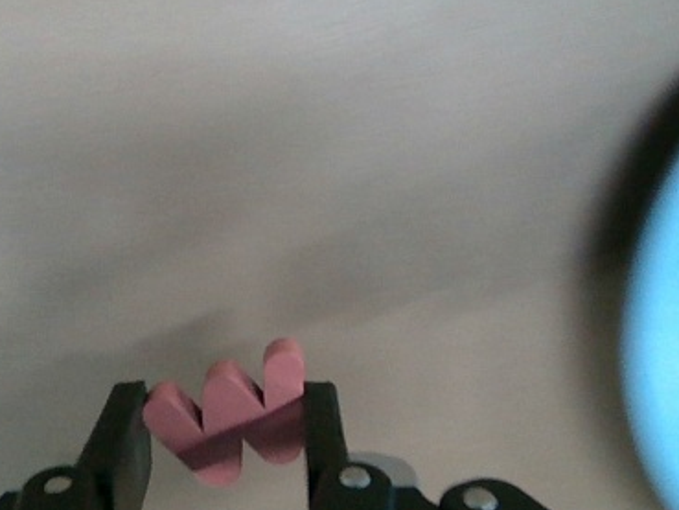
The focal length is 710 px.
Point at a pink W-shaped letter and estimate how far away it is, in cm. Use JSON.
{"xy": [229, 422], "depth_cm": 14.9}
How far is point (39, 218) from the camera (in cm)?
20.4
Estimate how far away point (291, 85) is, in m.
0.200
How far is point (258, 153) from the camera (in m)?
0.203
